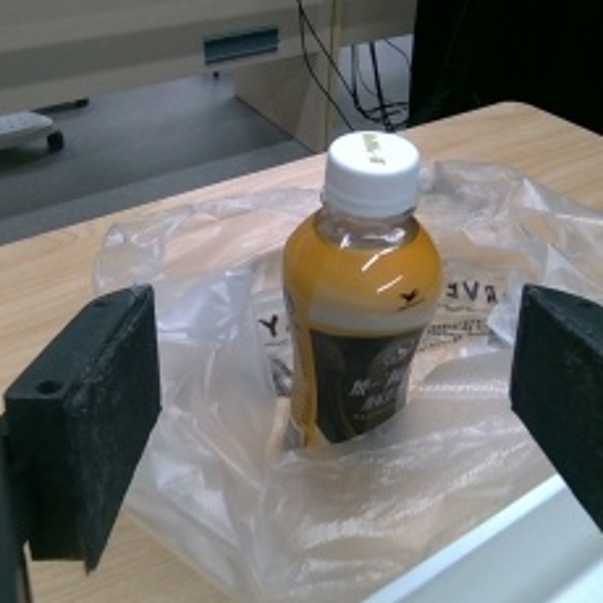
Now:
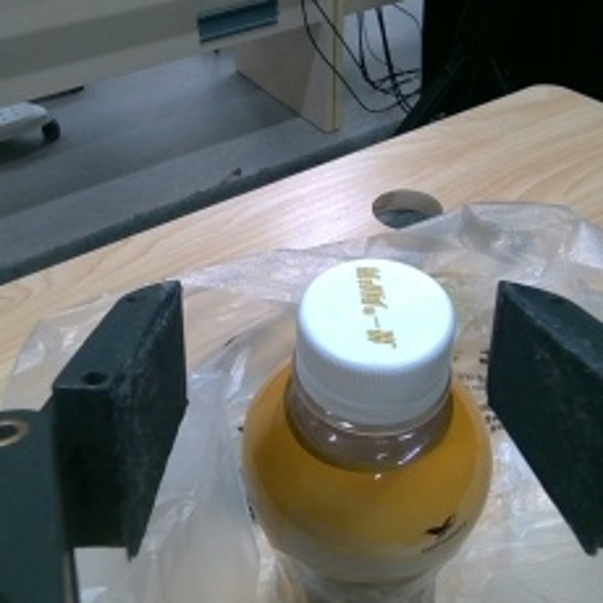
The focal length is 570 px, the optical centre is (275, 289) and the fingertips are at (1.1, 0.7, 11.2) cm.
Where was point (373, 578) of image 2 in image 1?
[365, 330]
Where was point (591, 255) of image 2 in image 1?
[529, 201]
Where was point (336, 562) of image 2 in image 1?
[338, 319]
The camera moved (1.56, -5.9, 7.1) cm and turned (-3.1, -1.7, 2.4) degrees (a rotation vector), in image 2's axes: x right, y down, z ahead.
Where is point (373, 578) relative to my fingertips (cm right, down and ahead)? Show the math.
In image 1: (365, 330)
Lens distortion: small
With the camera's turn undone = (365, 330) rotated by (3.1, 1.7, -2.4) degrees = (383, 295)
Disparity in y = 295 − 578 = -283 px
Pixels from centre = 295 − 289 = 6 px
Depth = (focal length × move down − pixels from centre × move ahead) / disparity = (570 × (-5.9) − 6 × 7.1) / (-283) = (-3363 − 42.6) / (-283) = -3405.6 / (-283) = 12.0 cm
Right of the camera = (x − centre x) × depth / focal length = (373 − 275) × 12.0 / 570 = 2.1 cm
Down from the camera = (y − centre y) × depth / focal length = (578 − 289) × 12.0 / 570 = 6.1 cm
Offset = (right, down, depth) − fingertips = (2.1, 6.1, 12.0) − (1.1, 0.7, 11.2) = (1.0, 5.4, 0.8) cm
Between the fingers? no
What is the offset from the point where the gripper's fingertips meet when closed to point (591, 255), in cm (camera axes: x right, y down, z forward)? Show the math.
In image 1: (529, 201)
Lens distortion: small
With the camera's turn undone = (529, 201) rotated by (3.1, 1.7, -2.4) degrees = (548, 156)
Disparity in y = 156 − 255 = -99 px
Pixels from centre = 156 − 289 = -133 px
Depth = (focal length × move down − pixels from centre × move ahead) / disparity = (570 × (-5.9) − (-133) × 7.1) / (-99) = (-3363 − (-944.3)) / (-99) = -2418.7 / (-99) = 24.4 cm
Right of the camera = (x − centre x) × depth / focal length = (591 − 275) × 24.4 / 570 = 13.5 cm
Down from the camera = (y − centre y) × depth / focal length = (255 − 289) × 24.4 / 570 = -1.5 cm
Offset = (right, down, depth) − fingertips = (13.5, -1.5, 24.4) − (1.1, 0.7, 11.2) = (12.4, -2.2, 13.2) cm
Between the fingers? no
